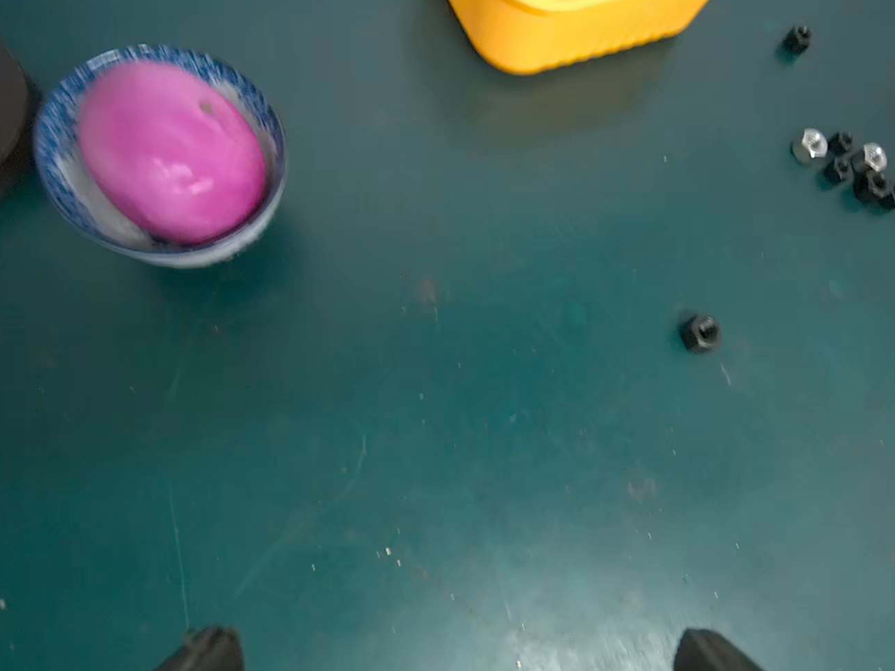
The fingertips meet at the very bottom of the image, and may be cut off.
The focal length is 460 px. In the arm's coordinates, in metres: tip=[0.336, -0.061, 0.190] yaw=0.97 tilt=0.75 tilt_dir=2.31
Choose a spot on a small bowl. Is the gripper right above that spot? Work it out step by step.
Small bowl: pixel (77, 198)
Spot straight below the gripper: (394, 572)
Gap right in the picture ≈ -0.166 m
Gap up in the picture ≈ 0.173 m
Picture right, in the arm's axes = (cos(yaw), sin(yaw)) = (cos(0.97), sin(0.97)) = (0.565, 0.825)
Picture up, in the arm's axes = (-sin(yaw), cos(yaw)) = (-0.825, 0.565)
Move = gap right × picture right + gap up × picture up = -0.166 × (0.565, 0.825) + 0.173 × (-0.825, 0.565) = (-0.237, -0.039) m
Goal = tip + move = (0.336, -0.061) + (-0.237, -0.039) = (0.099, -0.100) m
Distance to move = √((-0.237)² + (-0.039)²) = 0.240 m
Lined up (within 0.02 m)? 0.240 ≥ 0.02, so no
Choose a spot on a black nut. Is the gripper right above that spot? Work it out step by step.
Black nut: pixel (702, 333)
Spot straight below the gripper: (394, 572)
Gap right in the picture ≈ 0.215 m
Gap up in the picture ≈ 0.148 m
Picture right, in the arm's axes = (cos(yaw), sin(yaw)) = (cos(0.97), sin(0.97)) = (0.565, 0.825)
Picture up, in the arm's axes = (-sin(yaw), cos(yaw)) = (-0.825, 0.565)
Move = gap right × picture right + gap up × picture up = 0.215 × (0.565, 0.825) + 0.148 × (-0.825, 0.565) = (-0.001, 0.261) m
Goal = tip + move = (0.336, -0.061) + (-0.001, 0.261) = (0.335, 0.200) m
Distance to move = √((-0.001)² + 0.261²) = 0.261 m
Lined up (within 0.02 m)? 0.261 ≥ 0.02, so no
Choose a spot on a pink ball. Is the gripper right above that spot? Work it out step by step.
Pink ball: pixel (169, 143)
Spot straight below the gripper: (394, 572)
Gap right in the picture ≈ -0.114 m
Gap up in the picture ≈ 0.182 m
Picture right, in the arm's axes = (cos(yaw), sin(yaw)) = (cos(0.97), sin(0.97)) = (0.565, 0.825)
Picture up, in the arm's axes = (-sin(yaw), cos(yaw)) = (-0.825, 0.565)
Move = gap right × picture right + gap up × picture up = -0.114 × (0.565, 0.825) + 0.182 × (-0.825, 0.565) = (-0.215, 0.009) m
Goal = tip + move = (0.336, -0.061) + (-0.215, 0.009) = (0.121, -0.052) m
Distance to move = √((-0.215)² + 0.009²) = 0.215 m
Lined up (within 0.02 m)? 0.215 ≥ 0.02, so no
